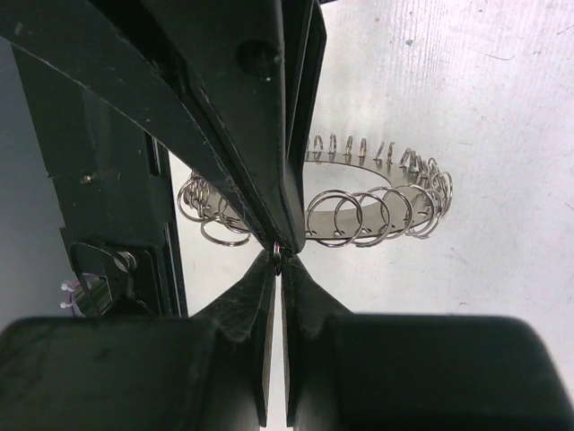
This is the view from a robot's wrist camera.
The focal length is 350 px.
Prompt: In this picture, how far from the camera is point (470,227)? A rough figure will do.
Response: About 329mm

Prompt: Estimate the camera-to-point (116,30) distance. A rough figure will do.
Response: About 55mm

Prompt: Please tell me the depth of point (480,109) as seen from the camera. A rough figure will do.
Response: About 287mm

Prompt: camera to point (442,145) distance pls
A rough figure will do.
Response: About 305mm

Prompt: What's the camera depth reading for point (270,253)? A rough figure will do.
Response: About 131mm

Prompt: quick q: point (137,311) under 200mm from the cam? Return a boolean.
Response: False

